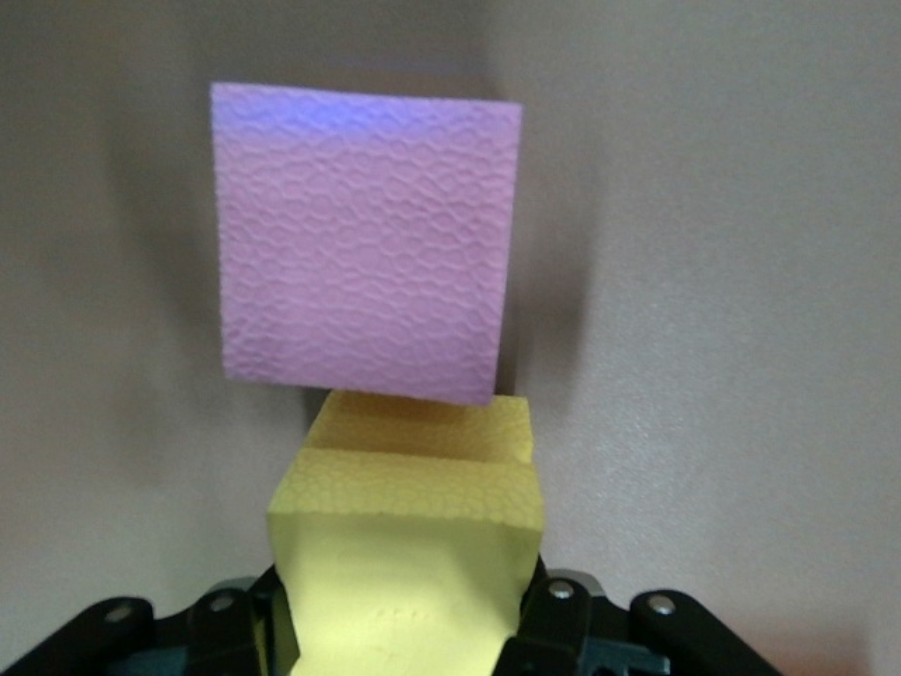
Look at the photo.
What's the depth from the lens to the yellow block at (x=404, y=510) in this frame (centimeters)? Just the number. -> 11.2
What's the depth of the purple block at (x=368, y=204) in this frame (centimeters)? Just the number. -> 10.3
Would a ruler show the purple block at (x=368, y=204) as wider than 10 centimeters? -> nope
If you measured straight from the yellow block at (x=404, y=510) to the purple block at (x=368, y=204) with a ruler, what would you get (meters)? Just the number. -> 0.061
